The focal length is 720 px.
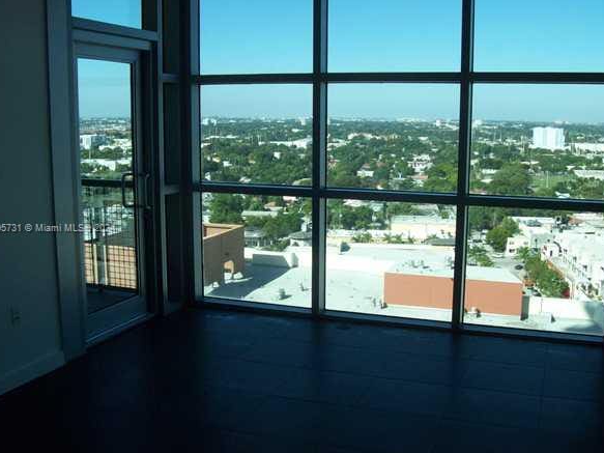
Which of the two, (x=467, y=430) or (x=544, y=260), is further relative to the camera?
(x=544, y=260)

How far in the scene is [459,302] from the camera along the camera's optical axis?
526 centimetres

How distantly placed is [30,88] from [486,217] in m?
3.11

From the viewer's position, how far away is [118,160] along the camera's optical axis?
16.9ft

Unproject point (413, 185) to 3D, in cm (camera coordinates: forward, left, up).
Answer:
(526, -82, 30)

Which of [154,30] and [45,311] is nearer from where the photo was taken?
[45,311]

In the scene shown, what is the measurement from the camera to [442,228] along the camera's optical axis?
5.22 metres

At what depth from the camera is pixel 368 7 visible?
5.18m

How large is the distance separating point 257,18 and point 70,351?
2778mm

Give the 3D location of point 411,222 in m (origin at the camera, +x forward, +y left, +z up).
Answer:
(5.29, -0.81, 0.03)

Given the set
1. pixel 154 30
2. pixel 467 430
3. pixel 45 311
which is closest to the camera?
pixel 467 430

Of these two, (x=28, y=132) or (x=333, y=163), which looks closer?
(x=28, y=132)

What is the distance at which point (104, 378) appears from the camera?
4.30m

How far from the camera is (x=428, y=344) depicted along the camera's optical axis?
5.00 meters

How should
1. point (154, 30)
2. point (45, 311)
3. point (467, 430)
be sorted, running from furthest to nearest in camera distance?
point (154, 30) > point (45, 311) > point (467, 430)

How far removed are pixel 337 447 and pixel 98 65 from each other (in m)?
2.99

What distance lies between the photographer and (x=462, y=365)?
459cm

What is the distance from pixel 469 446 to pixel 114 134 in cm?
317

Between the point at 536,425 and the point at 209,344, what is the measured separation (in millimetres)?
2246

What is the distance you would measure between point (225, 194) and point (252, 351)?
4.81ft

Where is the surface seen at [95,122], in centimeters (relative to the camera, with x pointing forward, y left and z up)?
(486, 139, 70)

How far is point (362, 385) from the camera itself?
4238 millimetres

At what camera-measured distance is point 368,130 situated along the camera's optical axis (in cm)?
530
